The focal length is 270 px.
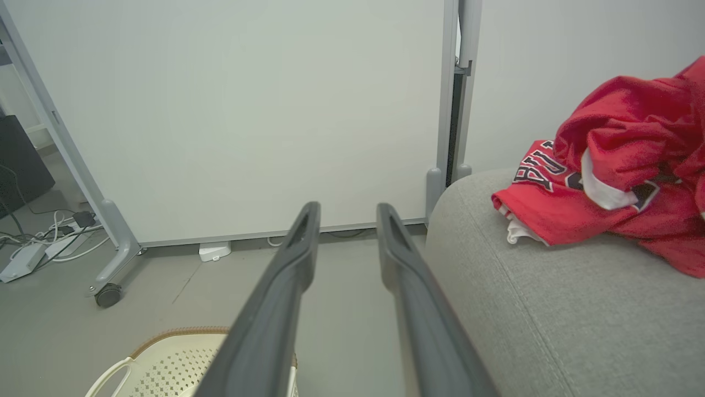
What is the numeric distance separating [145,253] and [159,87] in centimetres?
61.3

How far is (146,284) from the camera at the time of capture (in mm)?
791

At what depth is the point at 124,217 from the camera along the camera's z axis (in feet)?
2.615

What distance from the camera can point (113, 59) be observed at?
59.0 centimetres

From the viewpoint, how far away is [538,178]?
310mm

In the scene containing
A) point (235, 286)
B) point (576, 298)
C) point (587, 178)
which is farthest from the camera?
point (235, 286)

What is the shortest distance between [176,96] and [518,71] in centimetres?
81.0

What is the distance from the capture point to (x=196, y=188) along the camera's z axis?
0.754 m

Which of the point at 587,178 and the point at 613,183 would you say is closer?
the point at 613,183

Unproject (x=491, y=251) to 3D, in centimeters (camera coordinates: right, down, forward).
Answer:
(16.4, 6.5, 31.3)

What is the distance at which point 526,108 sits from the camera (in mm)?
661

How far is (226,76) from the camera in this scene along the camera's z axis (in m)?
0.614

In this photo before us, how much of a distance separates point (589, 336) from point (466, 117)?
57.1 cm

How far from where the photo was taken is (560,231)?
0.258 m

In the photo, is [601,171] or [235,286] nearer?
[601,171]

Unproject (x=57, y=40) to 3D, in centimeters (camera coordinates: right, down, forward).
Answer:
(-66.7, -35.4, 56.4)

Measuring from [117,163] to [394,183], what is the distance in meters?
0.761

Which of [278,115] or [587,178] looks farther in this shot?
[278,115]

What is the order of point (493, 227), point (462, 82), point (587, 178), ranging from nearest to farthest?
point (587, 178), point (493, 227), point (462, 82)

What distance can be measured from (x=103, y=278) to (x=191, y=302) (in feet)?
0.880

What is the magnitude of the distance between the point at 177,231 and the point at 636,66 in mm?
1316

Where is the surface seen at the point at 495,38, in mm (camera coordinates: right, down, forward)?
(320, -349, 583)

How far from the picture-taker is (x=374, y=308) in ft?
2.132
